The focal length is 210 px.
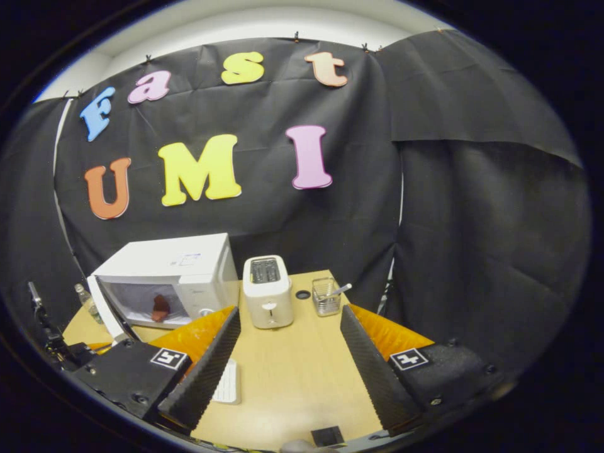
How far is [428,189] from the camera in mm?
747

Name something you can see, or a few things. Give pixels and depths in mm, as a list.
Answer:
- white toaster (268, 291): 480 mm

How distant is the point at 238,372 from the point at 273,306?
220 millimetres

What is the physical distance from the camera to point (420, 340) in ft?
0.264

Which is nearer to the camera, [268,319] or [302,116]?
[268,319]

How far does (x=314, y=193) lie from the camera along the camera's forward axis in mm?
867

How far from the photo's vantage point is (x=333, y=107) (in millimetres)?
773

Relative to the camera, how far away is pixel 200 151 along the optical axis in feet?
2.425

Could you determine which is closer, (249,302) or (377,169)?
(249,302)

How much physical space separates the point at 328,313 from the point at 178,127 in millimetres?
1024

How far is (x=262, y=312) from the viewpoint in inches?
19.07

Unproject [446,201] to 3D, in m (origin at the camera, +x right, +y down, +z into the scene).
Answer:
(0.591, -0.117, 0.664)

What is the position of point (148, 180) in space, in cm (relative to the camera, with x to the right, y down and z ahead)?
(-67.8, -24.3, 68.7)

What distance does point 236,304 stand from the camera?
584mm

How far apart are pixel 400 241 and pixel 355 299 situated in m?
0.457

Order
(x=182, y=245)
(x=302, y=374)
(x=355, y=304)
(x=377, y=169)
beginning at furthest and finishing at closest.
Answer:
(x=355, y=304)
(x=377, y=169)
(x=182, y=245)
(x=302, y=374)

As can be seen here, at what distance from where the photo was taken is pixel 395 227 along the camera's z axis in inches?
38.66

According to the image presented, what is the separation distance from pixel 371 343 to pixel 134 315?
70.6 centimetres
